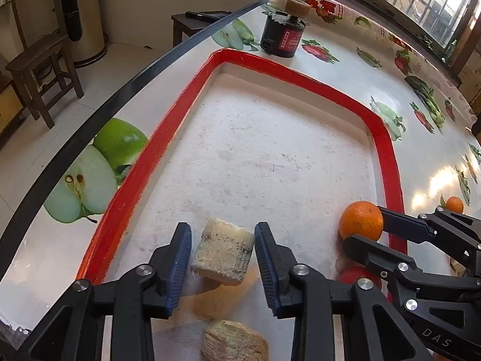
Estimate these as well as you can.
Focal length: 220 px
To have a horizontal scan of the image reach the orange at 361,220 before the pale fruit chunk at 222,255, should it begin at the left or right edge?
Right.
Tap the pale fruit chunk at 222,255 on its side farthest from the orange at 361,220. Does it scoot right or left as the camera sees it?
Right.
